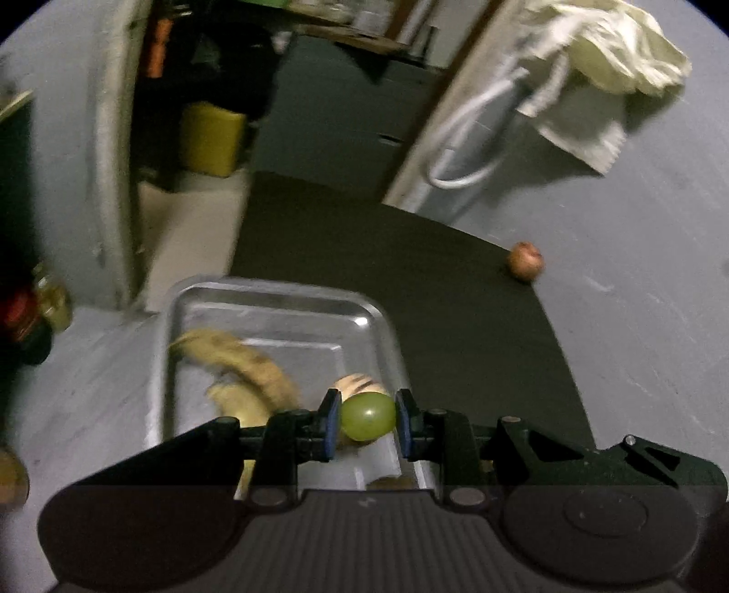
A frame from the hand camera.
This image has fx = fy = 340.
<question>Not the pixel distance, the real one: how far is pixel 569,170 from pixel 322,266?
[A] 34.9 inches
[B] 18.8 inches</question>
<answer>[B] 18.8 inches</answer>
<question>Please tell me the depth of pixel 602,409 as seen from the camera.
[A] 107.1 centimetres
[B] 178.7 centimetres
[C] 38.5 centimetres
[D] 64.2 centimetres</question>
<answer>[C] 38.5 centimetres</answer>
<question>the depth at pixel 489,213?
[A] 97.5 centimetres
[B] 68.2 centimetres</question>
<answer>[B] 68.2 centimetres</answer>
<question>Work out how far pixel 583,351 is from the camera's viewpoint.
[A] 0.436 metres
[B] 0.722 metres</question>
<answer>[A] 0.436 metres</answer>
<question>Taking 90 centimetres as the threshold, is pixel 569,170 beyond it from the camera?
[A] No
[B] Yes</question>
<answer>[A] No</answer>
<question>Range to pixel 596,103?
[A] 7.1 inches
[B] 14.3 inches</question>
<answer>[B] 14.3 inches</answer>
